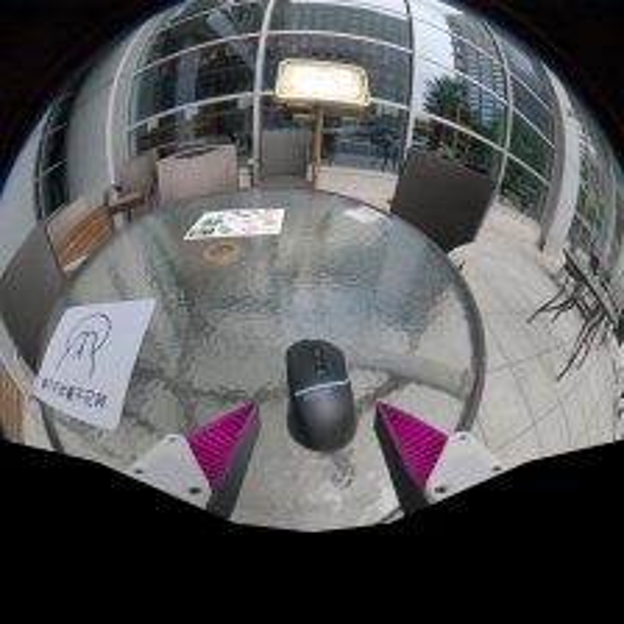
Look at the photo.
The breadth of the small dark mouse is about 51 mm.
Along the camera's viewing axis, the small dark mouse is 183 mm out.
